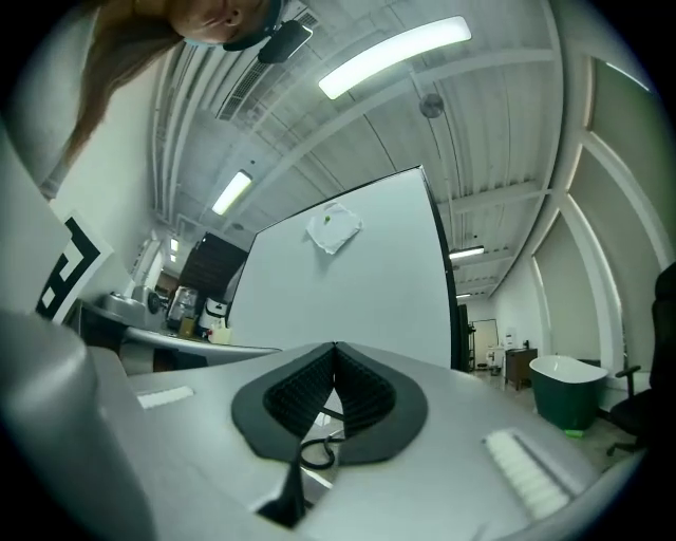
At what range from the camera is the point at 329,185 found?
1.934 m

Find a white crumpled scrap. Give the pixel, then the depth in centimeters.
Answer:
[332,228], 63.6 centimeters

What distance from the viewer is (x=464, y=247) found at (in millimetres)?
2608

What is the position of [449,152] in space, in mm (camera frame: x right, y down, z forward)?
(1196, -1207, 1278)

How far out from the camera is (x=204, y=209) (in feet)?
8.001

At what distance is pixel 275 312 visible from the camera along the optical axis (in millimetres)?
625

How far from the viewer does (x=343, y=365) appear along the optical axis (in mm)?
96

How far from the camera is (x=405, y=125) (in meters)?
1.138

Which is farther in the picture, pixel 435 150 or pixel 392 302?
pixel 435 150

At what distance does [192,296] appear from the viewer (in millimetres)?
3081

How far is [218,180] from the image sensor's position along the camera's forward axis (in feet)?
6.088

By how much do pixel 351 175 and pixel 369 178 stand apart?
8.68 inches

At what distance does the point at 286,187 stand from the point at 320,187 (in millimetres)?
480

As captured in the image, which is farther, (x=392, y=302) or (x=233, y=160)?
(x=233, y=160)

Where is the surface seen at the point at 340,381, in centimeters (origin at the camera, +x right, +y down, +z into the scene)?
(0.2, 8.3, 9.7)

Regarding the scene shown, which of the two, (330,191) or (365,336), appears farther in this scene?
(330,191)

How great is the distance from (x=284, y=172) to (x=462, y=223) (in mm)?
2750

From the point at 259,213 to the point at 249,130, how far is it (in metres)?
1.471
